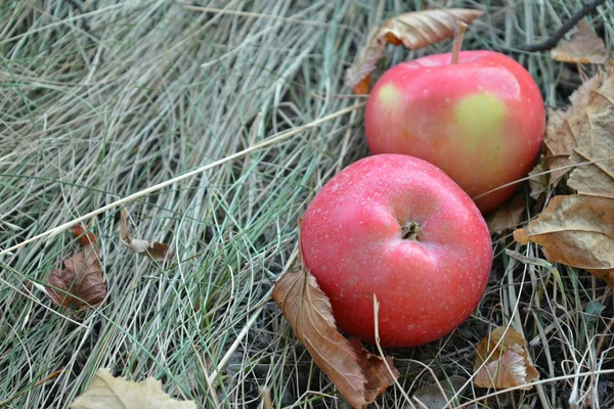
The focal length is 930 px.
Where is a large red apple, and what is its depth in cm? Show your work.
Location: (397, 248)
Edges: (336, 175), (461, 322)
Size in pixels = sqrt((461 - 336)^2 + (322 - 175)^2) = 193 px
Real size ≈ 7.2 cm
Depth = focal length * real size / size in pixels = 930 * 7.2 / 193 = 34.7 cm
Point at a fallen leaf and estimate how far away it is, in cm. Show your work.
Location: (406, 36)
Edges: (346, 72), (479, 10)
Size in pixels = sqrt((479 - 346)^2 + (72 - 10)^2) = 147 px
Real size ≈ 7.1 cm
Depth = focal length * real size / size in pixels = 930 * 7.1 / 147 = 44.9 cm
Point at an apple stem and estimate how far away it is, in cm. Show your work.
Location: (457, 40)
Edges: (453, 63), (462, 21)
Size in pixels = sqrt((462 - 453)^2 + (63 - 21)^2) = 43 px
Real size ≈ 1.8 cm
Depth = focal length * real size / size in pixels = 930 * 1.8 / 43 = 38.9 cm
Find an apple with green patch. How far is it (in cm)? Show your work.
Location: (461, 120)
Edges: (370, 93), (540, 144)
Size in pixels = sqrt((540 - 370)^2 + (144 - 93)^2) = 177 px
Real size ≈ 7.3 cm
Depth = focal length * real size / size in pixels = 930 * 7.3 / 177 = 38.4 cm
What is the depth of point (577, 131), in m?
0.385
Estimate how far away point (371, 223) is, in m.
0.339
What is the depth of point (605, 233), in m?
0.362
